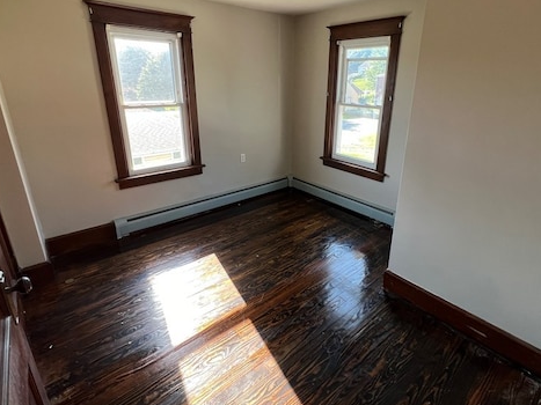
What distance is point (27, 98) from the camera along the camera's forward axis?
7.56 ft

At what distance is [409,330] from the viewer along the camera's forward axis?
6.29 ft

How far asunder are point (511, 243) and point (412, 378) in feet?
2.91

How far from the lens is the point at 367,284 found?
7.69 feet

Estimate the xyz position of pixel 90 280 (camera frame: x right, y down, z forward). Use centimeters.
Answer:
(-138, 59, 246)

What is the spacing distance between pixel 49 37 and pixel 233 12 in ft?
5.46

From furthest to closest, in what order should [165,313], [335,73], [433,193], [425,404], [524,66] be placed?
[335,73] > [165,313] > [433,193] > [425,404] > [524,66]

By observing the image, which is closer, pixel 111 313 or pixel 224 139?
pixel 111 313

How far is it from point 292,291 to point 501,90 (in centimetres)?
179

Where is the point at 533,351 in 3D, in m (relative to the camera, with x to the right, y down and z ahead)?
(1.41, 0.79, 1.59)

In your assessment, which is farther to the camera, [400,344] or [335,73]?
[335,73]

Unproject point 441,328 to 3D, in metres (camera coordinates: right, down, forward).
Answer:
(1.10, 0.79, 1.92)

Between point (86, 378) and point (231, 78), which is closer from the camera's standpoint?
point (86, 378)

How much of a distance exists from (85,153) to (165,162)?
0.70 metres

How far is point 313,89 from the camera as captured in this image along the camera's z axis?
354 centimetres

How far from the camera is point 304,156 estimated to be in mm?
3984

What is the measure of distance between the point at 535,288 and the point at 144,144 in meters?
3.12

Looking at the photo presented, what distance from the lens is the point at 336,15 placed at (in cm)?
302

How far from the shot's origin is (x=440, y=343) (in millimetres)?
1824

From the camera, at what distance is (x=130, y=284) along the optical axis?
2.41 m

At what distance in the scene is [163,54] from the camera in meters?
2.78

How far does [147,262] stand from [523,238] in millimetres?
2642

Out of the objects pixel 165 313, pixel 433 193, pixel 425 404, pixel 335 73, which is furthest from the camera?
pixel 335 73
